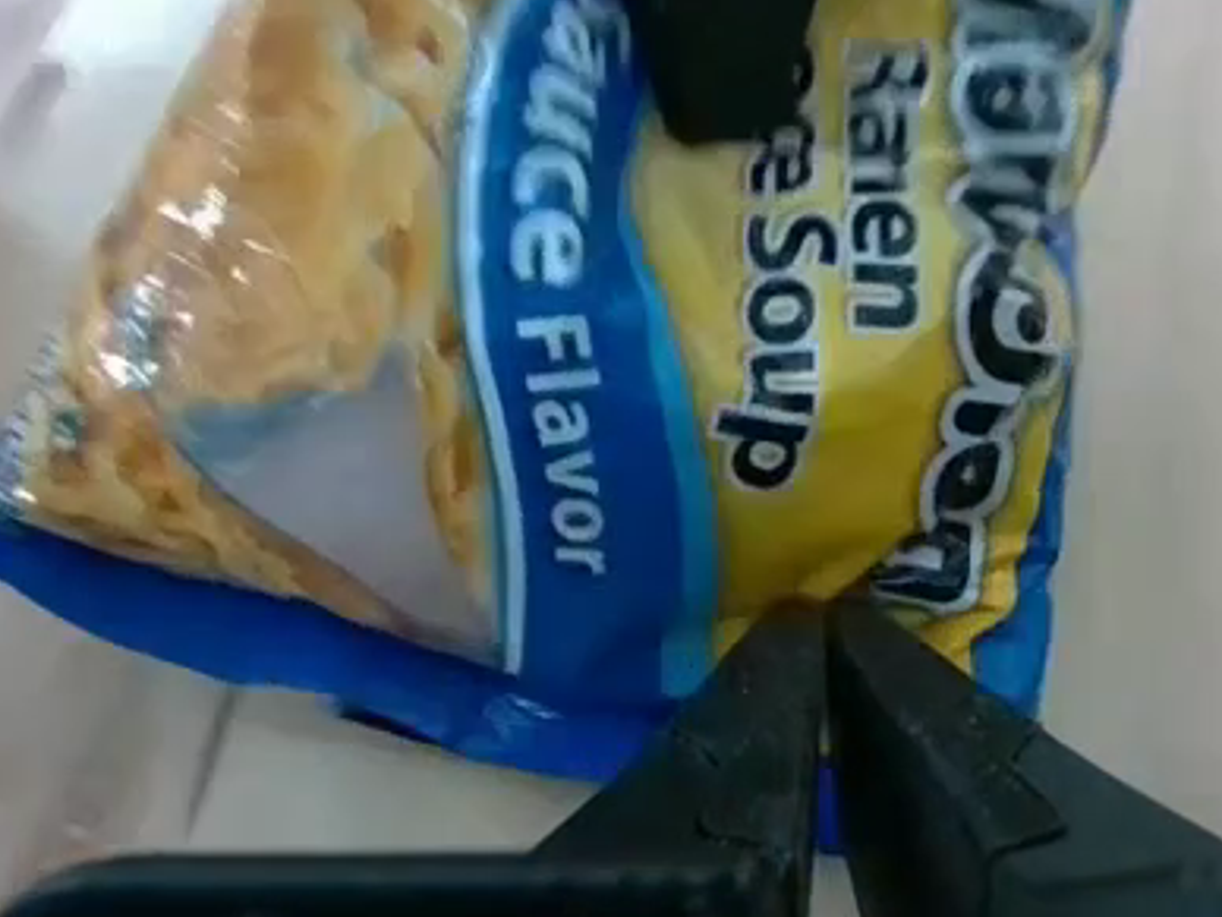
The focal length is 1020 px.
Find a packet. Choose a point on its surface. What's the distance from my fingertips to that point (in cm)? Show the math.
Where the fingertips would meet: pixel (821, 642), depth ≈ 11.0 cm
Packet: pixel (524, 386), depth ≈ 8.9 cm
Forward = object depth − fingertip depth = 8.9 − 11.0 = -2.1 cm
Right of the fingertips ≈ -2.8 cm
Down from the fingertips ≈ -2.6 cm
Total distance = √(forward² + right² + down²) = √((-2.1)² + (-2.8)² + (-2.6)²) = 4.4 cm
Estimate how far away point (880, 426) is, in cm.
9.2
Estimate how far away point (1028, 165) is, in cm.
9.0
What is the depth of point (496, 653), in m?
0.102
